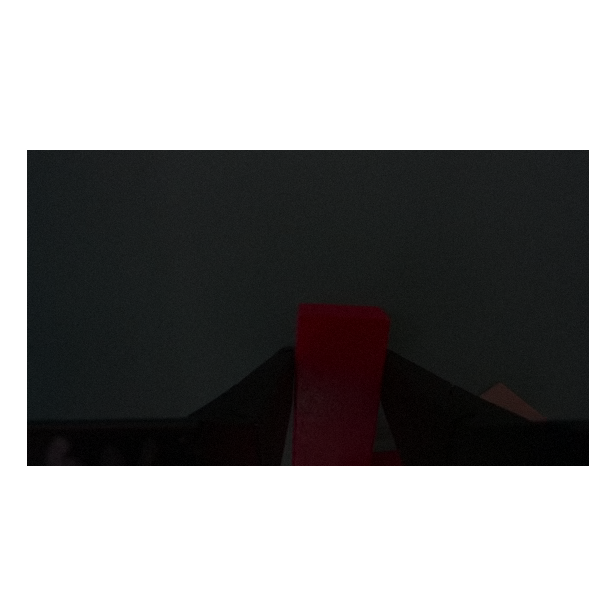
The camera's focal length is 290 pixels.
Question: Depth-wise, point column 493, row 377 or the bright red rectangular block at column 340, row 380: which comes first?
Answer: The bright red rectangular block at column 340, row 380.

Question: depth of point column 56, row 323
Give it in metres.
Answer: Around 0.105 m.

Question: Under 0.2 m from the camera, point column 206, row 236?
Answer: Yes.

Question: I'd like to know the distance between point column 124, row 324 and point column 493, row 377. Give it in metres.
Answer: Around 0.148 m.

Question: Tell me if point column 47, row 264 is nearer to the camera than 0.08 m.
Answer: No.

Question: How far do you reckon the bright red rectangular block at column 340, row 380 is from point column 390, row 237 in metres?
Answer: Around 0.052 m.

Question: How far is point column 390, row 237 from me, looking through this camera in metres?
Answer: Around 0.099 m.

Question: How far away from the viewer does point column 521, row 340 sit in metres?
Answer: Around 0.112 m.

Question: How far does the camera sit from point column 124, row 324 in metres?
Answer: Around 0.105 m.

